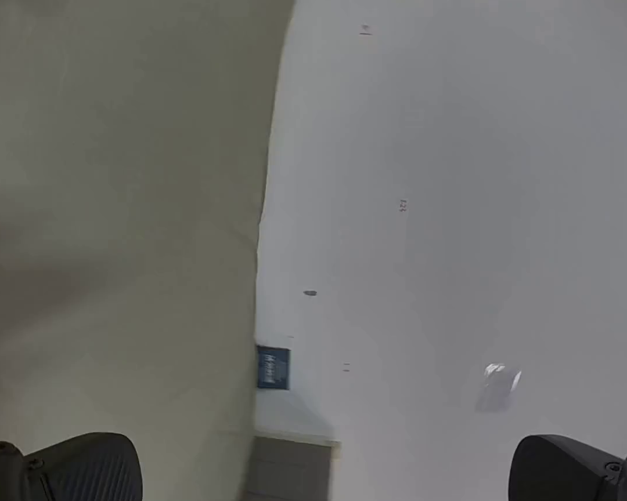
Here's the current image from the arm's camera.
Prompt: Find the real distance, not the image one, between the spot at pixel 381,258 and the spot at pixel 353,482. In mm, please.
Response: 1041 millimeters

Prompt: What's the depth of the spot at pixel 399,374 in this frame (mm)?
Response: 1158 millimeters

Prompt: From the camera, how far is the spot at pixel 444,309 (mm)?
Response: 1103 millimeters

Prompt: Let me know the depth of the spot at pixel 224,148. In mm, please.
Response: 647 millimeters

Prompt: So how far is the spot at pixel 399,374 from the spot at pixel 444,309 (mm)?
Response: 305 millimeters

